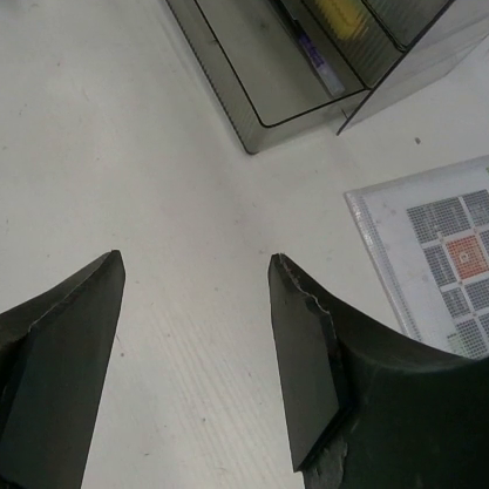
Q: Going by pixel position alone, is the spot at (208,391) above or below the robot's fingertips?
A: below
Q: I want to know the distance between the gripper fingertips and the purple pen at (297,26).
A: 0.338 metres
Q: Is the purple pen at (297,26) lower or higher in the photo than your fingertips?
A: higher
